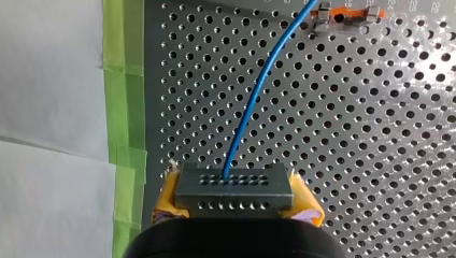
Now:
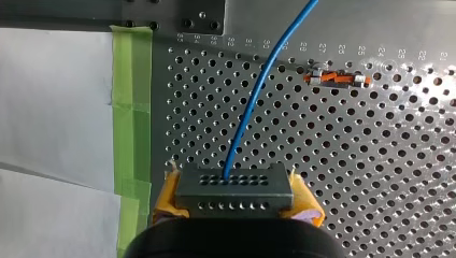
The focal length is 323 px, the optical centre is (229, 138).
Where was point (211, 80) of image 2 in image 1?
[208, 38]
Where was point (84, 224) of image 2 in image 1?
[78, 195]
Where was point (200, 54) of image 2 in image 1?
[196, 10]
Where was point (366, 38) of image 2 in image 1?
out of view
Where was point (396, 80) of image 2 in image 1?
[406, 35]
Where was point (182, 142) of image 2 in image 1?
[178, 107]
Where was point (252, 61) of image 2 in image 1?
[252, 17]
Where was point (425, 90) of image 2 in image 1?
[437, 46]
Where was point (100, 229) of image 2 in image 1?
[95, 200]
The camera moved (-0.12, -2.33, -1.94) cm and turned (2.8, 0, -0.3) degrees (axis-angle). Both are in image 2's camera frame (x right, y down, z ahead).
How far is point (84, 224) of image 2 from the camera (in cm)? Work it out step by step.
In image 1: (78, 195)
Lens distortion: small
Without the rotation = (78, 195) rotated by (-2.8, 0, 0.3) degrees = (76, 211)
Parallax in y = 211 - 224 = -13 px
Pixels from centre = 211 - 138 = 73 px
Depth = (focal length · move down - pixels from centre · move ahead) / parallax = (323 · (-2.33) - 73 · (-1.94)) / (-13) = (-752.59 - (-141.62)) / (-13) = -610.97 / (-13) = 47.0 cm
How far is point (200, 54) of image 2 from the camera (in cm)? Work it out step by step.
In image 1: (196, 10)
Lens distortion: small
Without the rotation = (196, 10) rotated by (-2.8, 0, 0.3) degrees = (197, 28)
Parallax in y = 28 - 54 = -26 px
Pixels from centre = 28 - 138 = -110 px
Depth = (focal length · move down - pixels from centre · move ahead) / parallax = (323 · (-2.33) - (-110) · (-1.94)) / (-26) = (-752.59 - 213.4) / (-26) = -965.99 / (-26) = 37.2 cm
